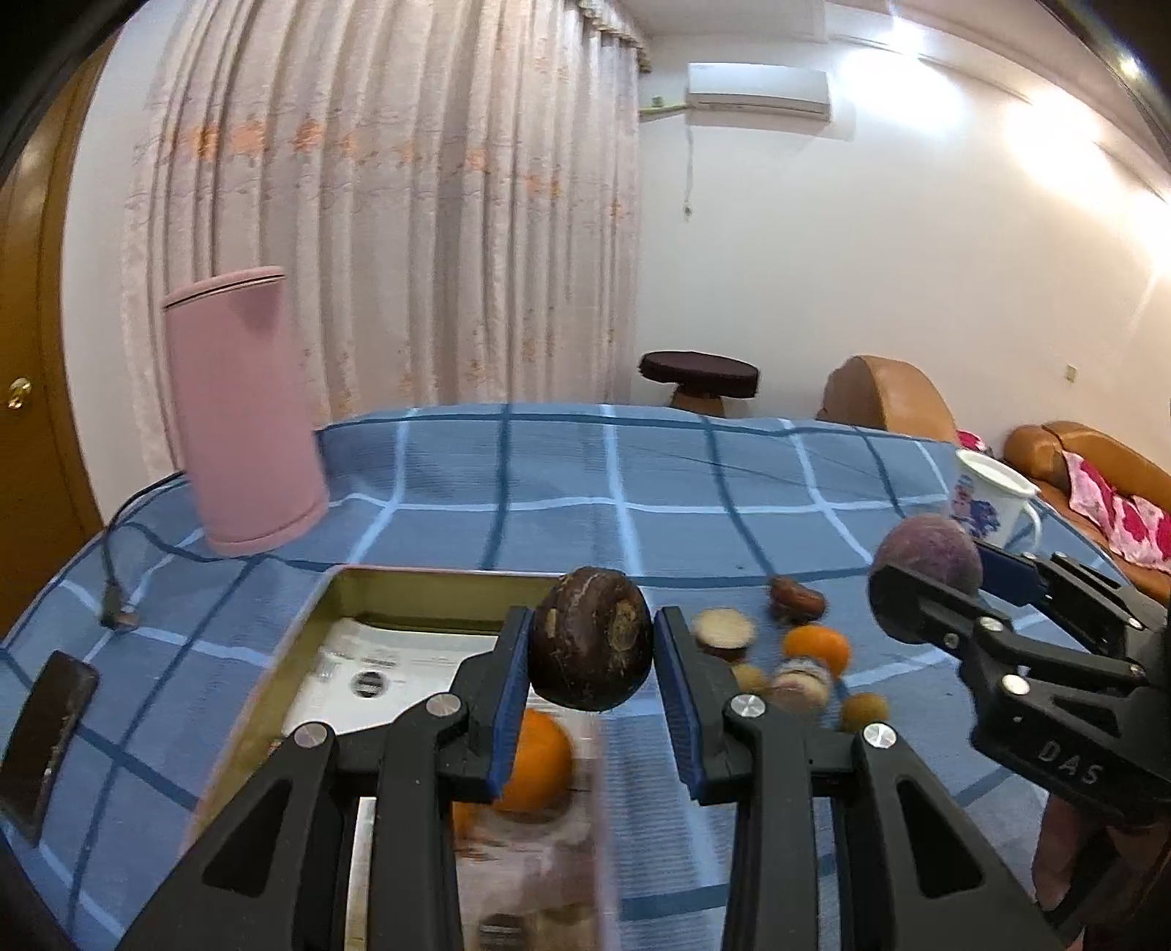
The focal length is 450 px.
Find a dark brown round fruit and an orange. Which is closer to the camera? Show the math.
Dark brown round fruit: at (591, 648), depth ~ 10.0 cm
Orange: at (539, 761), depth ~ 14.9 cm
Comparison: 10.0 < 14.9
Answer: dark brown round fruit
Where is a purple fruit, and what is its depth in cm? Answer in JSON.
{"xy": [930, 560], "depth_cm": 11.7}
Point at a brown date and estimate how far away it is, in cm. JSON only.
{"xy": [796, 598], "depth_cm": 25.6}
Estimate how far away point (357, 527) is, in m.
0.343
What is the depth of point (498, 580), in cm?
23.4
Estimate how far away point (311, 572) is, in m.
0.284
